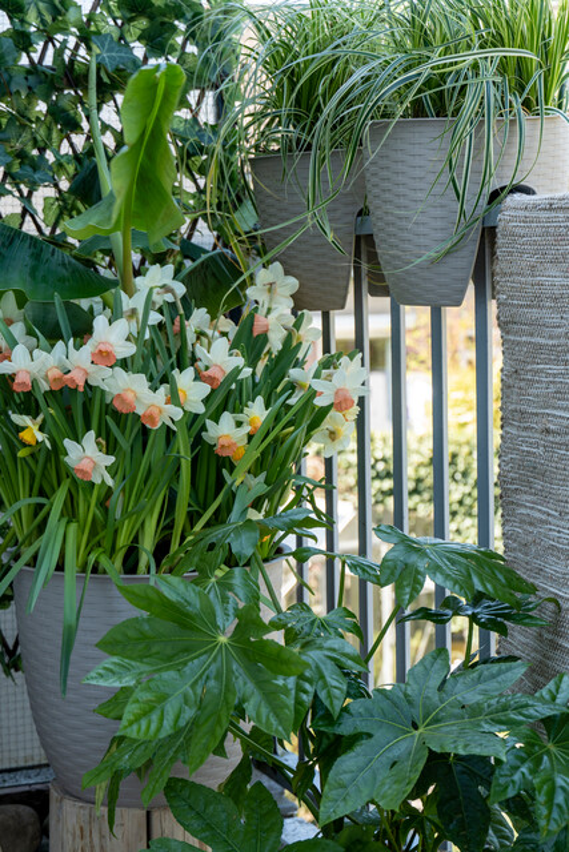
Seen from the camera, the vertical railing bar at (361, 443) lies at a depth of 2.6 m.
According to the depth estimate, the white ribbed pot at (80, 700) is 2.2 m from the camera.
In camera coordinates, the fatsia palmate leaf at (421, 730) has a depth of 1.7 m.
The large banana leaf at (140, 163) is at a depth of 2.0 m.
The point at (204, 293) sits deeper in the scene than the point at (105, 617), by 0.4 m.
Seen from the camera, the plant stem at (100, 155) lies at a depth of 2.2 m.
